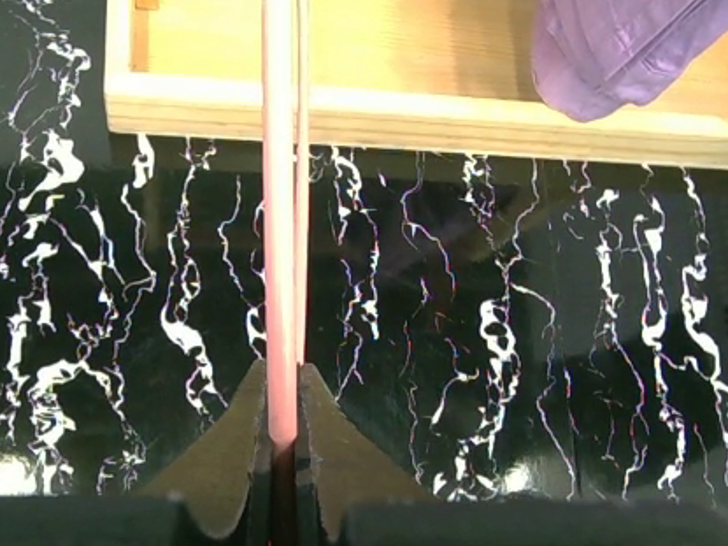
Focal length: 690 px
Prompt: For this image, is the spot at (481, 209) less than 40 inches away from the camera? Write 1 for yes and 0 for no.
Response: 1

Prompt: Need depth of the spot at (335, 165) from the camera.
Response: 19.3 inches

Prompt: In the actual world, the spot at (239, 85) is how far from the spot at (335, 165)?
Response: 3.7 inches

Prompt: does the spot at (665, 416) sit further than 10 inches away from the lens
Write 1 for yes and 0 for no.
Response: 1

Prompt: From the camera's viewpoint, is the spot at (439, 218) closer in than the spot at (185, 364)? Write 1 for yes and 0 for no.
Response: 0

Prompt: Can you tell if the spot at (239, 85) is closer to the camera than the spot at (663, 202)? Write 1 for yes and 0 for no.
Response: 1

